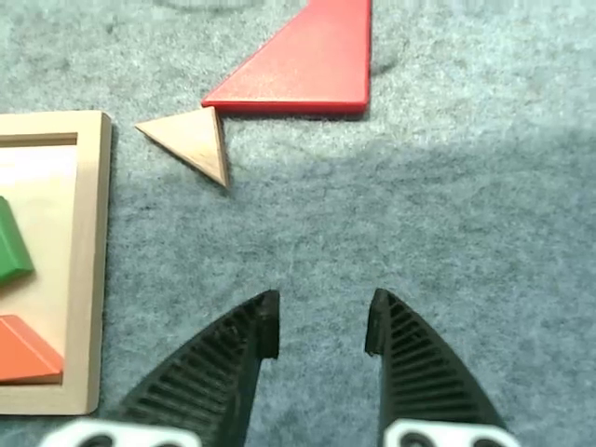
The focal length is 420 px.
Looking at this photo, what's the depth of pixel x=55, y=250, in inches? Tell me briefly.
Close to 6.8 inches.

What's the distance to the red large triangle at x=307, y=65 from the camera position, in inches? Tell me briefly.
6.8 inches from the camera.

Checking: how far is the small natural-wood triangle at x=196, y=140 from my camera right now, in inches? Tell me briefly.
The small natural-wood triangle at x=196, y=140 sits about 6.6 inches away.

distance from camera to pixel x=379, y=250, in inches? Tell me briefly.
I'd say 6.6 inches.

Work out how far pixel x=369, y=225 is from the camera's viewpoint. [inches] Tell me briefly.
6.7 inches.

